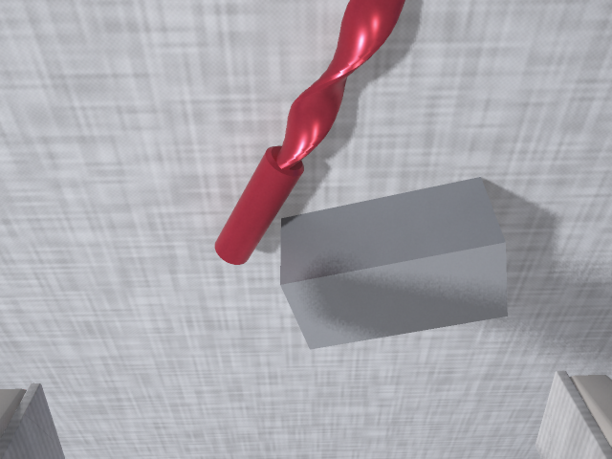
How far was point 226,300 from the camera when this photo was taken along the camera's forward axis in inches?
7.91

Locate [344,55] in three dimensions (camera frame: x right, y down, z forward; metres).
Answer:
(0.009, -0.039, 0.127)

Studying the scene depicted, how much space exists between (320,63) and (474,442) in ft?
0.723

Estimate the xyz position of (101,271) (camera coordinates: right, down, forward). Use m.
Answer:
(-0.067, 0.014, 0.189)

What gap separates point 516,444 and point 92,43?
26.5cm

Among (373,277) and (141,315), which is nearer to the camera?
(373,277)

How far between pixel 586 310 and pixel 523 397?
63 mm

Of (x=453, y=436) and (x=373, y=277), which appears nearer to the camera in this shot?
(x=373, y=277)

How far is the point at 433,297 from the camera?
16.0 cm

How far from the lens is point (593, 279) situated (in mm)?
197

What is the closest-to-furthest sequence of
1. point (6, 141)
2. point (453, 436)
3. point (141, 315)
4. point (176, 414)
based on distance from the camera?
point (6, 141) → point (141, 315) → point (176, 414) → point (453, 436)

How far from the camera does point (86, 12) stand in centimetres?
12.8

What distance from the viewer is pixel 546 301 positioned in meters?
0.205

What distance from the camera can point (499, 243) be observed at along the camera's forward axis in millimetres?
145

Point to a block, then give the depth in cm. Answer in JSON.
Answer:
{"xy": [395, 265], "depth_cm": 15.0}

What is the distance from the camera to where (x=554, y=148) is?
0.158 meters

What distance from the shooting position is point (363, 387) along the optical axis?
0.244m

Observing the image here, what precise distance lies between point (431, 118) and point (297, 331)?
0.100 m
